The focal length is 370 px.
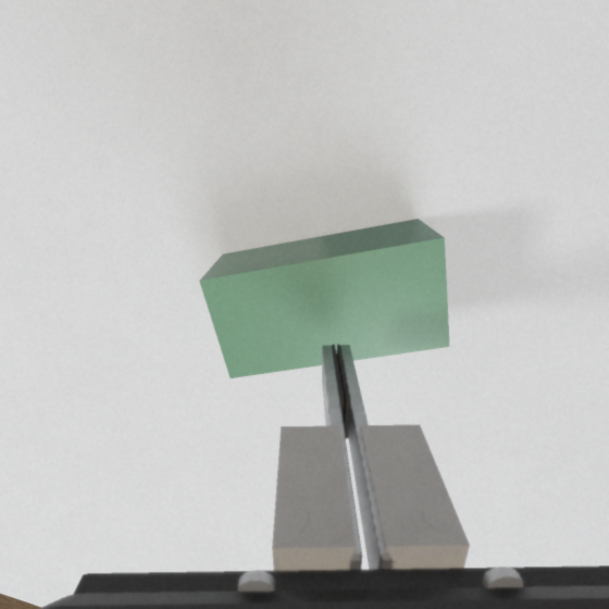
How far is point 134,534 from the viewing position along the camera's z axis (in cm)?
23.6

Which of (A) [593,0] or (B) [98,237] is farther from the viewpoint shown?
(B) [98,237]

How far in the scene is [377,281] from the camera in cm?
12.8

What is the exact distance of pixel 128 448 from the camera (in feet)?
0.68

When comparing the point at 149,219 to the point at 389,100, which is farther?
the point at 149,219

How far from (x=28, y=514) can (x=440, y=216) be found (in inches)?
11.51

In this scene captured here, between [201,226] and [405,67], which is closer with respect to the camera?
[405,67]

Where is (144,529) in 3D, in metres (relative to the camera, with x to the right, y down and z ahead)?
(-0.100, 0.140, 0.234)

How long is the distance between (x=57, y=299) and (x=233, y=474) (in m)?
0.13

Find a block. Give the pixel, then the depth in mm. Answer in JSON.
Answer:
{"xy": [330, 298], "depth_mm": 131}

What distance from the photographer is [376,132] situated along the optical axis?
5.59 inches

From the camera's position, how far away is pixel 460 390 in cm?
18.6

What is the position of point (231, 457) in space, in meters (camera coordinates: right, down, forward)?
(-0.041, 0.085, 0.208)

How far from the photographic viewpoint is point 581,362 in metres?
0.18

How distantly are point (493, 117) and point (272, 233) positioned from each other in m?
0.09

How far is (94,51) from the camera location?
13.5 cm

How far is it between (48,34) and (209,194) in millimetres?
76

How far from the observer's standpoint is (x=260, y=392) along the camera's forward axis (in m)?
0.19
